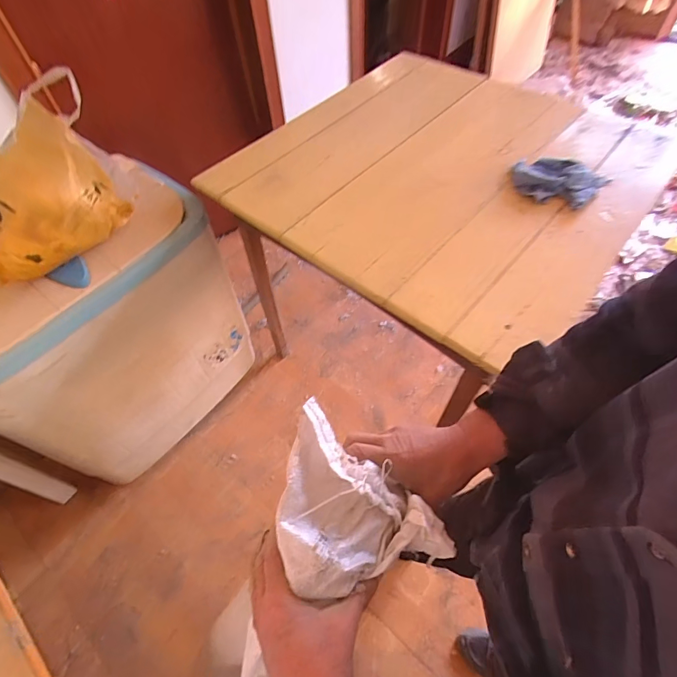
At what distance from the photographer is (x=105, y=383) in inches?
39.74

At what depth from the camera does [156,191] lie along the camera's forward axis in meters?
0.947

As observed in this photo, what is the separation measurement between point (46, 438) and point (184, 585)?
0.627 metres

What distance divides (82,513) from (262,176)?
4.048 ft

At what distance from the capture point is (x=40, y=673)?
1.803ft

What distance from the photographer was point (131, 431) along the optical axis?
1.182m

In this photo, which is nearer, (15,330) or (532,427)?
(532,427)

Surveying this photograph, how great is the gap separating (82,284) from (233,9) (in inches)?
44.06

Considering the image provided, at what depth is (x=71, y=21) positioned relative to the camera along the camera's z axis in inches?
49.25

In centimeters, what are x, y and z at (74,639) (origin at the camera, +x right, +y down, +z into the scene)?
(-75.7, 86.2, 113.8)

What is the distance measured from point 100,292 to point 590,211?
1.076m

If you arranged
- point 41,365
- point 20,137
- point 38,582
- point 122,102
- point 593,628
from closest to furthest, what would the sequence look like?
point 593,628 < point 20,137 < point 41,365 < point 38,582 < point 122,102

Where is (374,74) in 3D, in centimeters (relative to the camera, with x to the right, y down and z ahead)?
(11.7, -86.5, 129.8)

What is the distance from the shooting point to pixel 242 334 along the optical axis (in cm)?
140.4

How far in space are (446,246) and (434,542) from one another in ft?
1.992

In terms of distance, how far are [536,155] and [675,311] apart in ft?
2.676

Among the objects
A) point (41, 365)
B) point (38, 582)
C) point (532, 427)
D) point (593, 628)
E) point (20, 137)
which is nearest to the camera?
point (593, 628)

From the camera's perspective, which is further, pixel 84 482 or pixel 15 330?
pixel 84 482

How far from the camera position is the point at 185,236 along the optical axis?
3.257 ft

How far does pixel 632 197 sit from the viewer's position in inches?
35.48

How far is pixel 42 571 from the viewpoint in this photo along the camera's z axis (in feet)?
4.003

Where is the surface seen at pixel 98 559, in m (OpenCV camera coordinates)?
(-0.758, 0.695, 1.250)

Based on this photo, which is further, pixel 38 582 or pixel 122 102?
pixel 122 102
